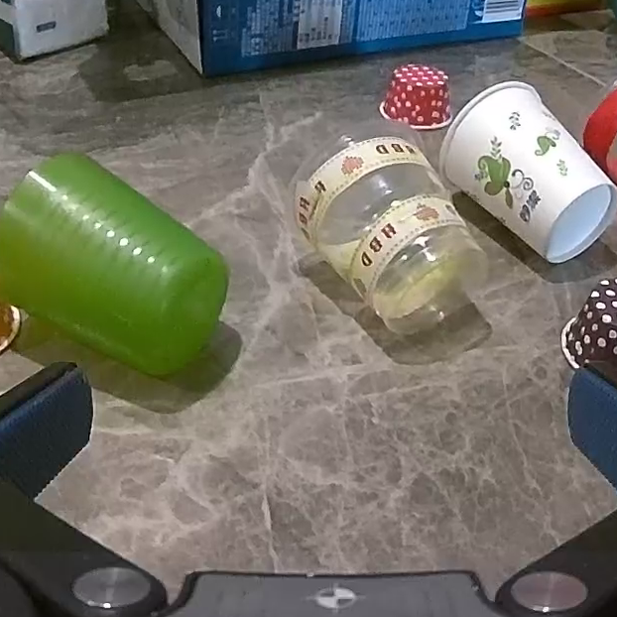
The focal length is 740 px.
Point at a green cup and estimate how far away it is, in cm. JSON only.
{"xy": [106, 266], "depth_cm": 26.6}
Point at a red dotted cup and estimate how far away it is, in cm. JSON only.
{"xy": [419, 94], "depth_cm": 47.9}
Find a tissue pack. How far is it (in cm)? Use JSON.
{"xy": [32, 3], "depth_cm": 53.2}
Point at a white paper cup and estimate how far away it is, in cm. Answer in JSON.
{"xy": [528, 172], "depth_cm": 35.5}
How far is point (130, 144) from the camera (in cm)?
44.9
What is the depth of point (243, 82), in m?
0.534
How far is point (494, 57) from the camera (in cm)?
60.9
